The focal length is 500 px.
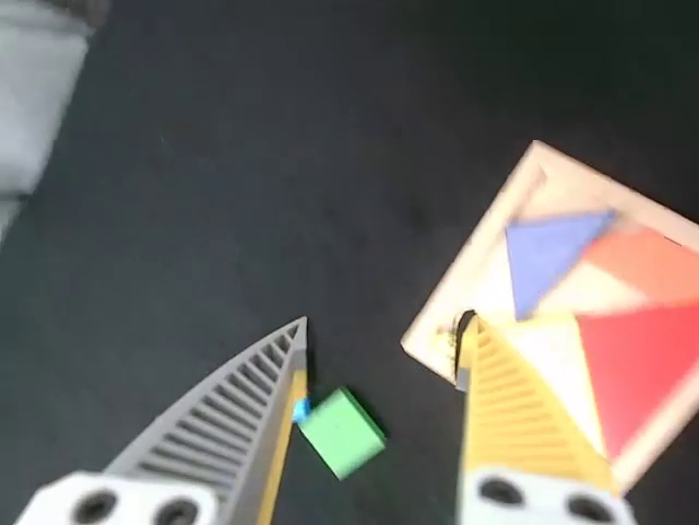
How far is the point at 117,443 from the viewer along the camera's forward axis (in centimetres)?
33.0

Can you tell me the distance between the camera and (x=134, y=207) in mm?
306

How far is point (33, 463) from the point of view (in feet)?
1.169

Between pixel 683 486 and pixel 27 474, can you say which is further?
pixel 27 474

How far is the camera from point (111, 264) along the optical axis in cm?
31.6

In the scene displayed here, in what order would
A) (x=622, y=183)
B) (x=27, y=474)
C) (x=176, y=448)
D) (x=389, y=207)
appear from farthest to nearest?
1. (x=27, y=474)
2. (x=389, y=207)
3. (x=622, y=183)
4. (x=176, y=448)

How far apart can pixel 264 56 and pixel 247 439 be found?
229mm

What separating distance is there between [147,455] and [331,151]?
0.665ft

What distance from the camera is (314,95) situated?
262 millimetres

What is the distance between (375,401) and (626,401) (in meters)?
0.119

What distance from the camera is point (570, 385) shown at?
234mm

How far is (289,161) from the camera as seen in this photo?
0.270 meters

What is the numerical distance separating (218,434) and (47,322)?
30.6cm

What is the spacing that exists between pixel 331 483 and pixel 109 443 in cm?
15.6

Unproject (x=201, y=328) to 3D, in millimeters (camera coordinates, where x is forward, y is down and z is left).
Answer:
(300, 43, 82)

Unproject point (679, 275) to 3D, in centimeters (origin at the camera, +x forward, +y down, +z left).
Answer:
(21.4, 0.8, -14.6)

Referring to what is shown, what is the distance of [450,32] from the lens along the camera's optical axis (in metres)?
0.238

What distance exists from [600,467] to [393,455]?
20.4 cm

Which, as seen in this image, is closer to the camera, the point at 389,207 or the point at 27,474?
the point at 389,207

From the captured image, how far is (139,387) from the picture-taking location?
12.57 inches

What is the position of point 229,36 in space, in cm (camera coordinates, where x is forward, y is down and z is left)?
(27.4, -12.0, 6.0)

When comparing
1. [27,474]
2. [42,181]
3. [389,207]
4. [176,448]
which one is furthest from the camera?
[27,474]

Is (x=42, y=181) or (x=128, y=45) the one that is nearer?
(x=128, y=45)
